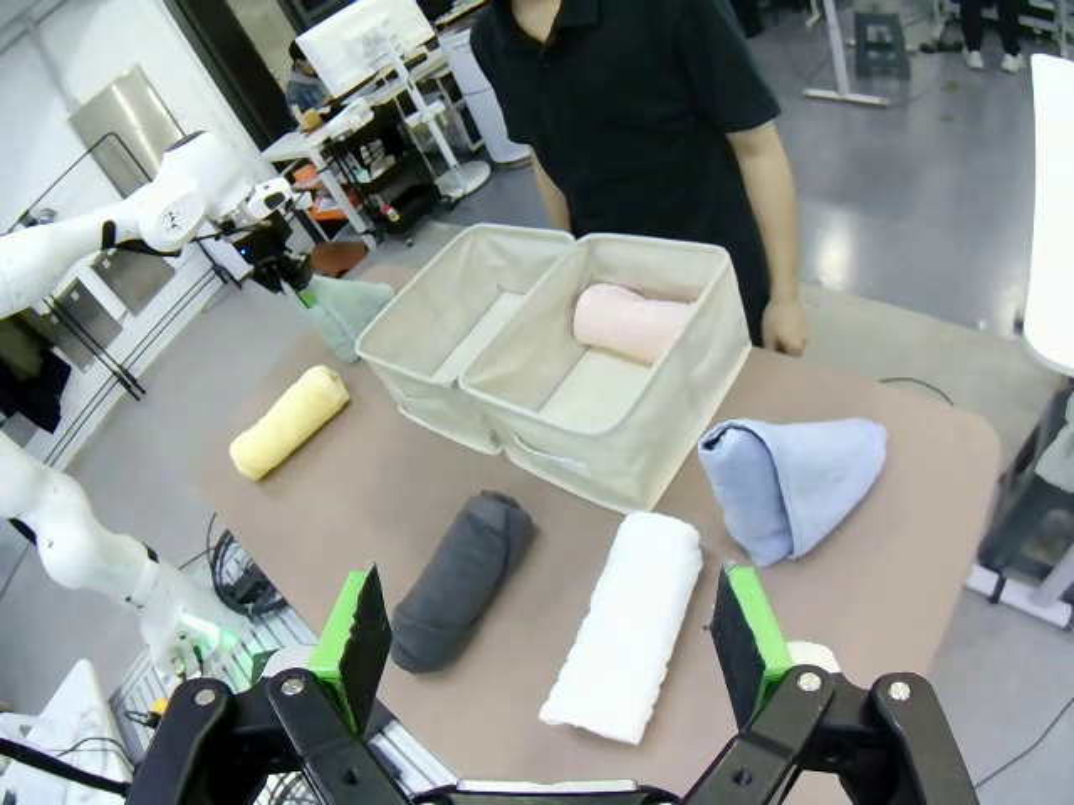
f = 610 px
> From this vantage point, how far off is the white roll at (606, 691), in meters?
0.469 meters
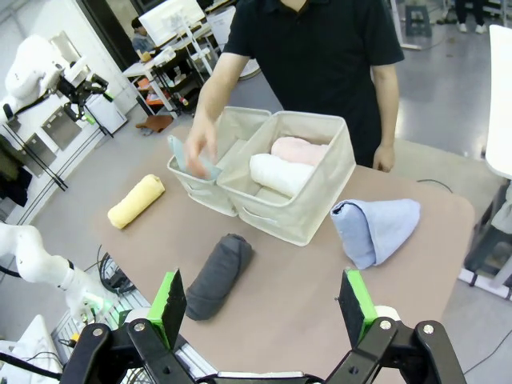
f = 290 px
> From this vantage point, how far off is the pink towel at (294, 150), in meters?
0.741 meters
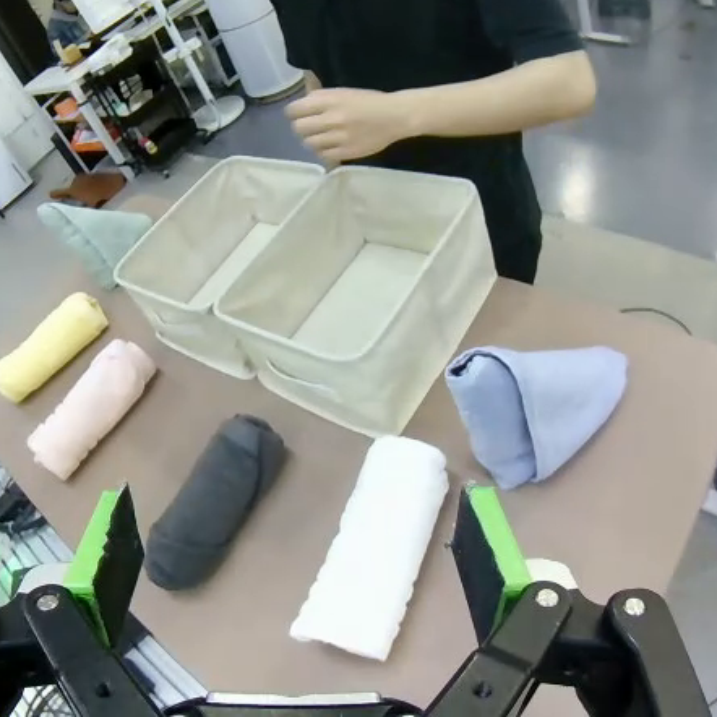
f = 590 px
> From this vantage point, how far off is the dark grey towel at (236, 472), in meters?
0.614 meters
